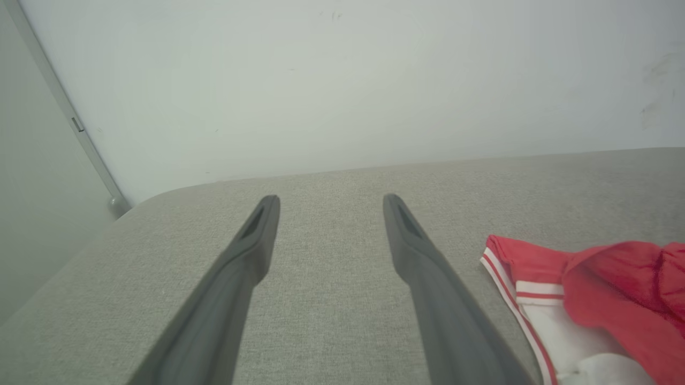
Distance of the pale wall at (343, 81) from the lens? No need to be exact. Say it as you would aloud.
Fifty-eight centimetres

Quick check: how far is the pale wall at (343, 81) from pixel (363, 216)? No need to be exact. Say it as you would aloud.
Thirty-seven centimetres

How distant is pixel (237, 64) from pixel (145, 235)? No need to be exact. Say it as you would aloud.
Forty centimetres

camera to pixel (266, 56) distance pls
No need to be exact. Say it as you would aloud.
Fifty-six centimetres

